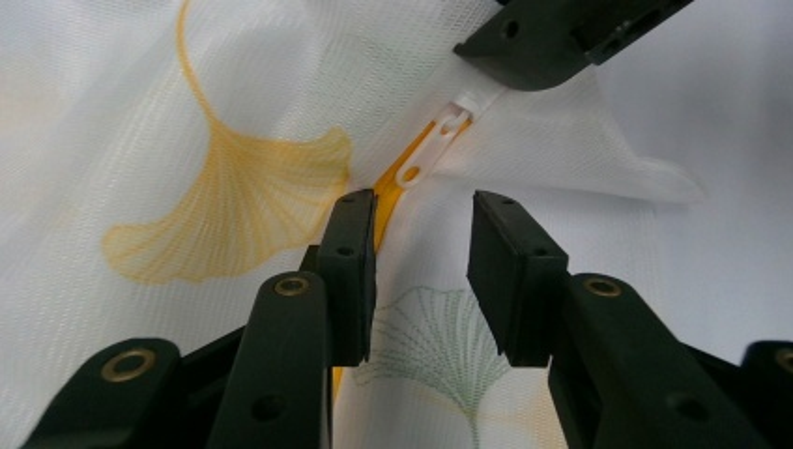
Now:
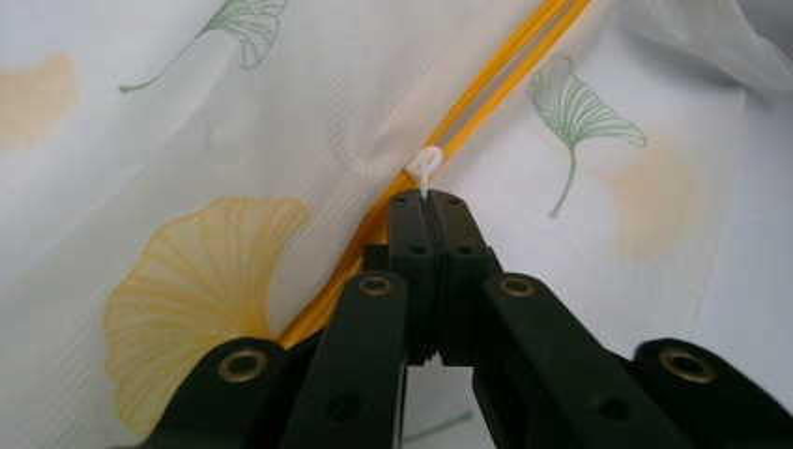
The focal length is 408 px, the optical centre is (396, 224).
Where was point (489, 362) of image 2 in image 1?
on the gripper
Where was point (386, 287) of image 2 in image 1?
on the gripper
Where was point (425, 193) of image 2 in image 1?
on the gripper
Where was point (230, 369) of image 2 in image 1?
on the gripper
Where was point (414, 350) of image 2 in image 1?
on the gripper
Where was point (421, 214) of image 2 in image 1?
on the gripper
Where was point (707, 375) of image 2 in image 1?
on the gripper
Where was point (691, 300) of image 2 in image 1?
out of view
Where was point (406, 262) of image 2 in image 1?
on the gripper
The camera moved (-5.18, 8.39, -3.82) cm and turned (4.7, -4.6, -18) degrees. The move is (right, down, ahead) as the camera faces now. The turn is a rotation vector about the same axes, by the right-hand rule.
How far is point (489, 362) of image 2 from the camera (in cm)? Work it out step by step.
Same point in image 1: it moves with the camera, so can't triangulate
Depth by eye ≈ 7.2 cm
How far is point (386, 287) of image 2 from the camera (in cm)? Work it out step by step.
Same point in image 1: it moves with the camera, so can't triangulate
Depth by eye ≈ 6.8 cm
